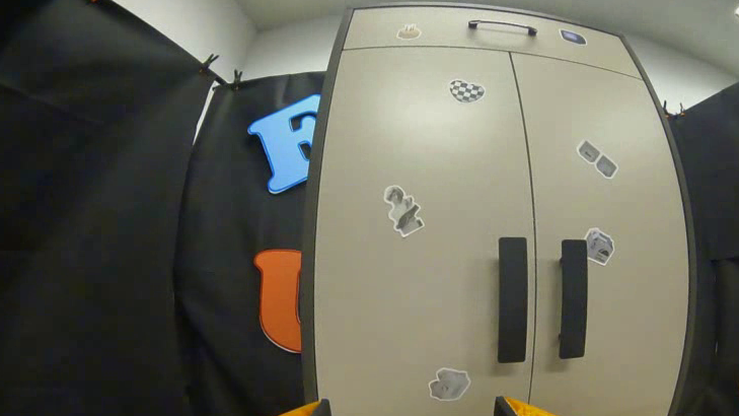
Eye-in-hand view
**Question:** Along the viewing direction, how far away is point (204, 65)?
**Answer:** Maybe 875 millimeters.

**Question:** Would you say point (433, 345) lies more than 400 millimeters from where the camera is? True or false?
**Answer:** False.

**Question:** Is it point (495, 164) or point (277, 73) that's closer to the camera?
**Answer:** Point (495, 164) is closer.

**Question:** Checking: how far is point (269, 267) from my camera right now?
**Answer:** Maybe 895 millimeters.

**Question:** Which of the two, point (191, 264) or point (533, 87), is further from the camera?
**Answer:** Point (191, 264), by depth.

